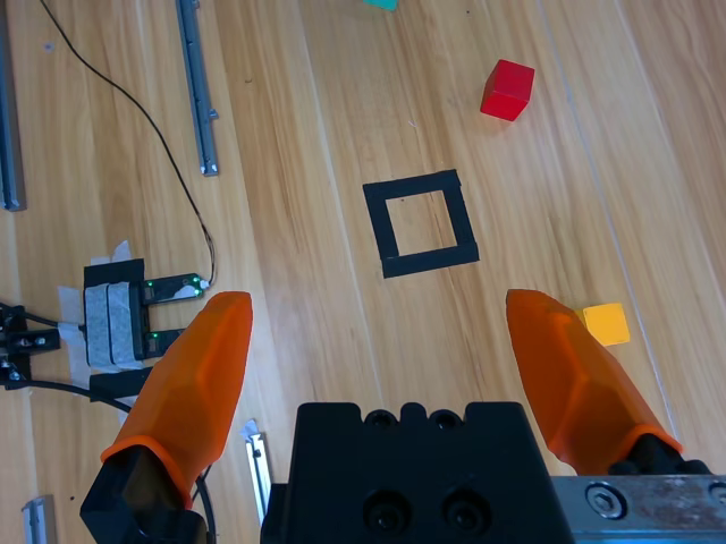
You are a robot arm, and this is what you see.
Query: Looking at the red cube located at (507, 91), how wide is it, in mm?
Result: 47 millimetres.
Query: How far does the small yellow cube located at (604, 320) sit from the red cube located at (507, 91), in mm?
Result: 249 millimetres.
